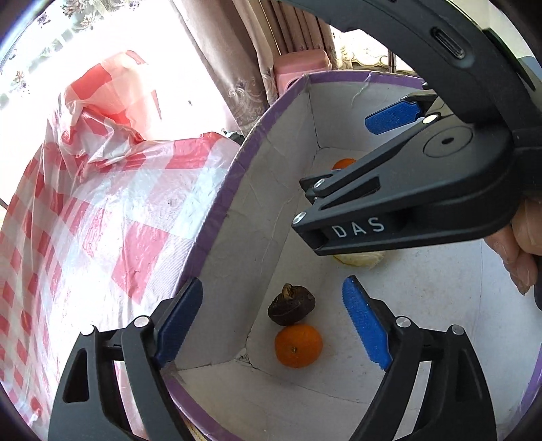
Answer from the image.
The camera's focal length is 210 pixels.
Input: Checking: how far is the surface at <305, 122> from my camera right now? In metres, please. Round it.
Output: 0.22 metres
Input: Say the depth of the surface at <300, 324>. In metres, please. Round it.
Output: 0.16 metres
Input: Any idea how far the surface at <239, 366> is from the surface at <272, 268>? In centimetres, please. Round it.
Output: 10 centimetres
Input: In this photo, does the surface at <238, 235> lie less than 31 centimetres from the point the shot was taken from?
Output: yes
